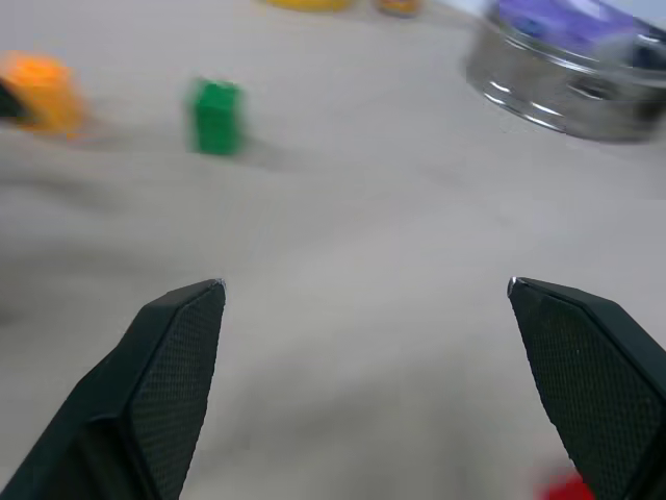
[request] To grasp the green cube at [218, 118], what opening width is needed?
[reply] Approximately 0.030 metres.
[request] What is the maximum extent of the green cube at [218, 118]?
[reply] Approximately 0.047 metres.
